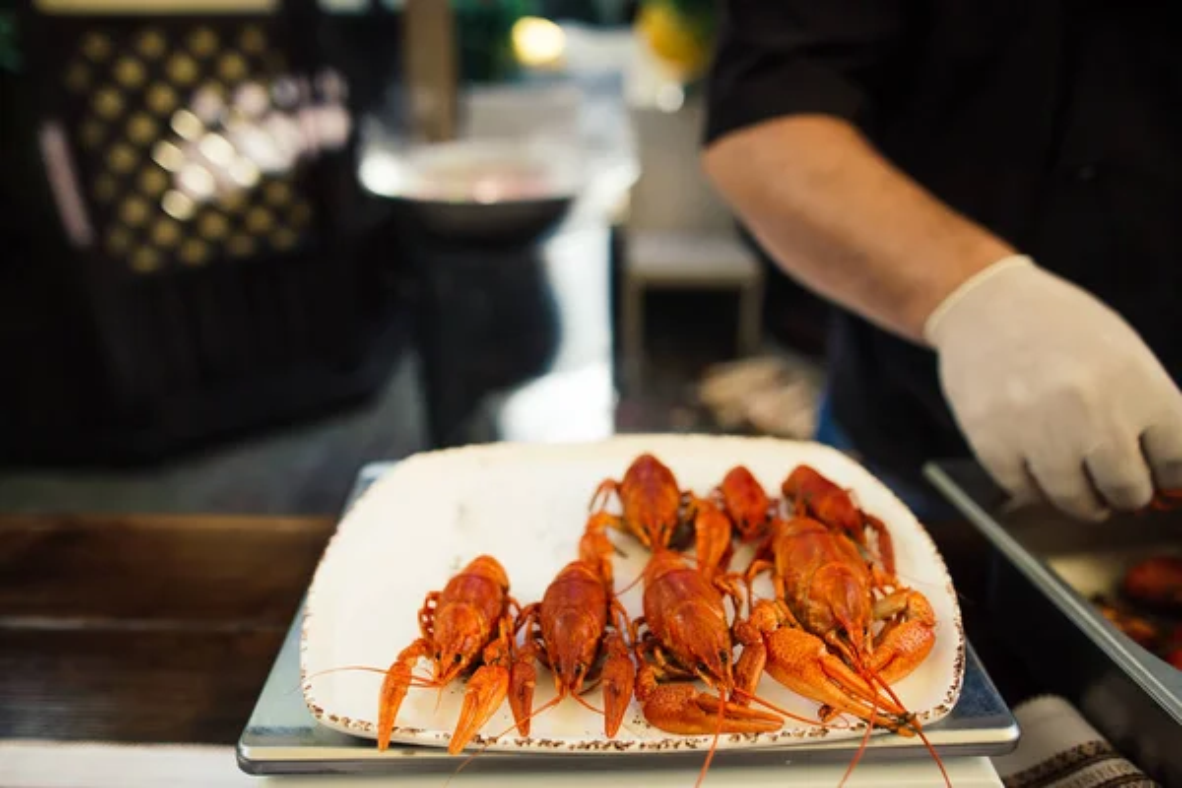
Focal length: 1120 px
**How far should the jaws open to grab the boiled crayfish near (576,637) in inches? Round it. Format: JSON**
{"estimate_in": 2}

**Depth to the boiled crayfish near (576,637), please. (in inches) Round it. Format: JSON**
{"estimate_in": 19}

**How big is the white rectangular plate near (532,548) along its longest side in inches? Round it. Format: JSON**
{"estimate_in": 12}

